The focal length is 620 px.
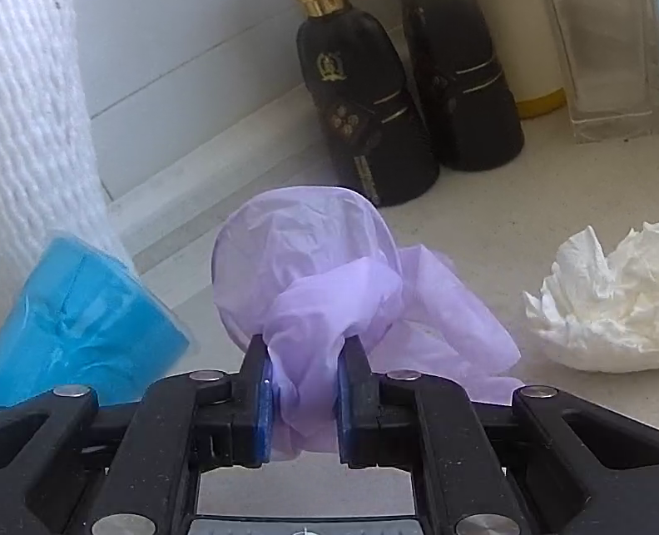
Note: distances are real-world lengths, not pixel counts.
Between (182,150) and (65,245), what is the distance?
160 millimetres

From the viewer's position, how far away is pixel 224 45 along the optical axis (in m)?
0.332

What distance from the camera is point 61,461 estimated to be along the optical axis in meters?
0.072

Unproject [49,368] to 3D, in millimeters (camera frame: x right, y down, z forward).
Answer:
(-88, 33, 181)

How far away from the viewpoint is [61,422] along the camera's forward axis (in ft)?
0.253

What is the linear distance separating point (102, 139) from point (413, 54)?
17.8 cm

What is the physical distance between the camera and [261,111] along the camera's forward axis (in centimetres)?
35.9

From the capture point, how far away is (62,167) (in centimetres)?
24.6

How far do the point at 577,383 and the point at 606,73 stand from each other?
18.8 cm

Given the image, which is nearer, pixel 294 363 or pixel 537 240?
pixel 294 363

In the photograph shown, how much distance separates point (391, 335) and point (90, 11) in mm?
249

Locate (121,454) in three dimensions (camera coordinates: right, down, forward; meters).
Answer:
(-0.026, 0.024, 0.072)

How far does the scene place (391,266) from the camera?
0.144 m

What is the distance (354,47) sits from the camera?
29.9 cm

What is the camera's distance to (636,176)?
0.969 feet

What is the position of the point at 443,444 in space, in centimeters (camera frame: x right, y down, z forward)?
(1.4, 2.3, 7.6)

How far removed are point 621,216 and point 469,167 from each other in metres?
0.099

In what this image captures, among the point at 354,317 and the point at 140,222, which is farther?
the point at 140,222

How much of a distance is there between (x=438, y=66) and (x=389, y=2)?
59mm

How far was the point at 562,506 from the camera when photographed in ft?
0.225

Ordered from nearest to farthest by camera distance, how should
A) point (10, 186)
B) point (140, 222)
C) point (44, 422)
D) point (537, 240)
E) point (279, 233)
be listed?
point (44, 422)
point (279, 233)
point (10, 186)
point (537, 240)
point (140, 222)

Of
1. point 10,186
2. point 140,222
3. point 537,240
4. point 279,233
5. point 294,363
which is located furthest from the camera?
point 140,222

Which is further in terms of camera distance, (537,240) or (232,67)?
(232,67)
